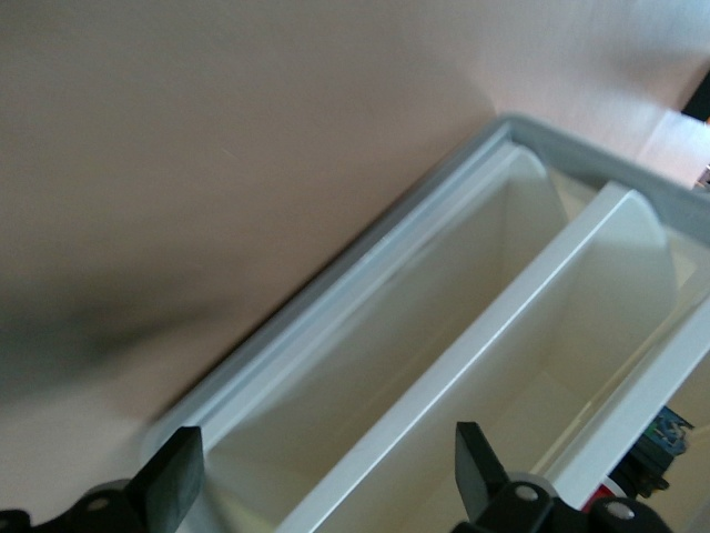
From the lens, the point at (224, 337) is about 9 in away.
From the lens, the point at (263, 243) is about 8 in away.
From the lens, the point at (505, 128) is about 9 in away.
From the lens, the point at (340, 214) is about 9 in away.
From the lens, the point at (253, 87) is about 6 in away.
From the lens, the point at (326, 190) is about 8 in away.
